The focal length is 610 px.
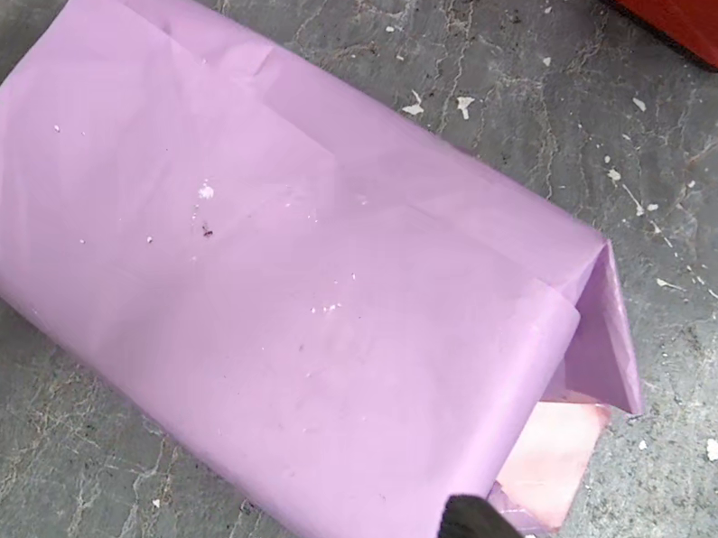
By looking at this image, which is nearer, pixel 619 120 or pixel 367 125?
pixel 367 125

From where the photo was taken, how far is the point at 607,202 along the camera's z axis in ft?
1.04

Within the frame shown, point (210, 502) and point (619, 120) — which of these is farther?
point (619, 120)

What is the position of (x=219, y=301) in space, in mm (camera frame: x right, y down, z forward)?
(-47, 10, 202)

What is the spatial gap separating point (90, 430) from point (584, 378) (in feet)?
0.66

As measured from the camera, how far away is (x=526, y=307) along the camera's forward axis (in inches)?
8.46

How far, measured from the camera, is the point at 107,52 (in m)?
0.20

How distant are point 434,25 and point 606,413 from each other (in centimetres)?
18.4

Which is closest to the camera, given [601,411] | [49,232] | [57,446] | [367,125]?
[49,232]

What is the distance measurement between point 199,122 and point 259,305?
0.07m

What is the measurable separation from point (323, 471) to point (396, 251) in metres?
0.07

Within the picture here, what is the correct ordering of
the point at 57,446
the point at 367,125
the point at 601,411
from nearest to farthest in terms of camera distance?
the point at 367,125
the point at 57,446
the point at 601,411

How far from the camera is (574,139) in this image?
12.59 inches

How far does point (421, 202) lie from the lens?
0.713 ft

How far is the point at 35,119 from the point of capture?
196 mm

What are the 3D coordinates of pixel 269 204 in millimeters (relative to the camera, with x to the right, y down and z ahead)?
(-32, -21, 209)

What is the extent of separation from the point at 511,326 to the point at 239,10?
200mm

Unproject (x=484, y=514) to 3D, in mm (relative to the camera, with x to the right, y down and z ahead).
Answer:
(17, 33, 101)

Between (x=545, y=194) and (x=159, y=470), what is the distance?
0.697 ft

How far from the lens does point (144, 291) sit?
198mm

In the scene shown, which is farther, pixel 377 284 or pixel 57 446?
pixel 57 446

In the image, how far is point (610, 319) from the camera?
233 millimetres

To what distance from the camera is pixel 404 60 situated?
31.4cm
